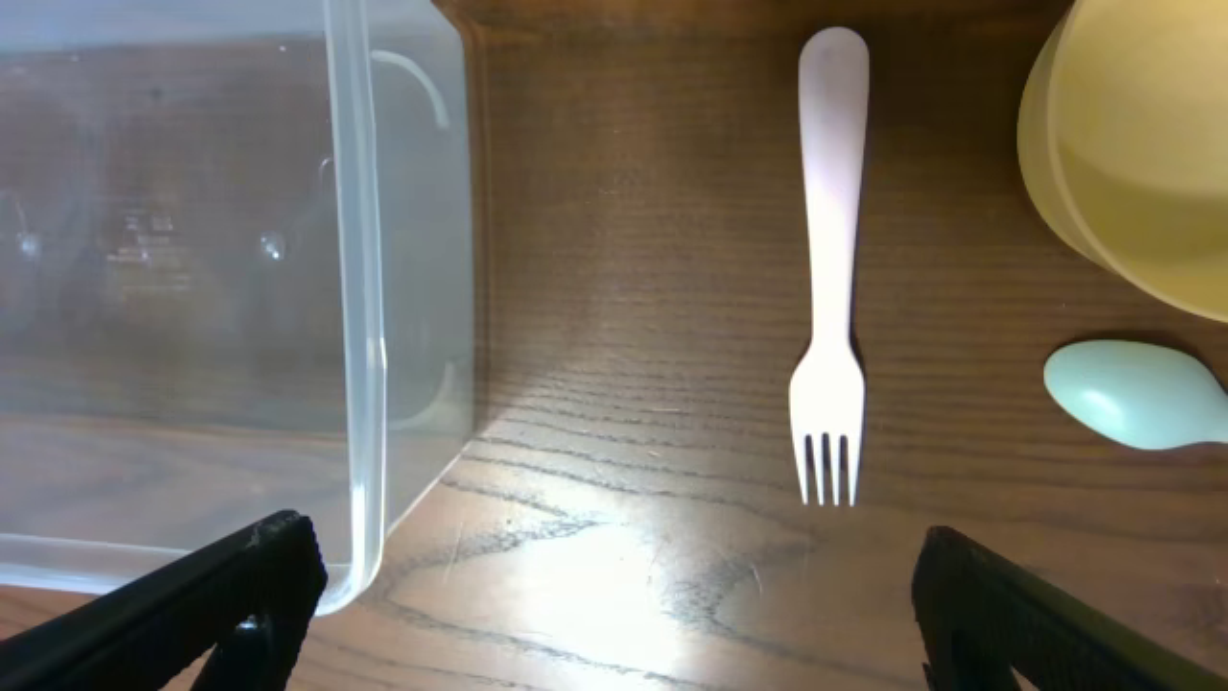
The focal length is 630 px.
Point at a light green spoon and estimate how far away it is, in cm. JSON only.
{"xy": [1136, 390], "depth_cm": 20.0}
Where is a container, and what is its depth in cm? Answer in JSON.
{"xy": [236, 223], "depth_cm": 25.4}
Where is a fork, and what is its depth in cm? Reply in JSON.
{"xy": [833, 70], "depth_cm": 20.5}
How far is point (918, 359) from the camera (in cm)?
21.8
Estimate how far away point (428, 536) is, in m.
0.262
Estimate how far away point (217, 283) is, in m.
0.260
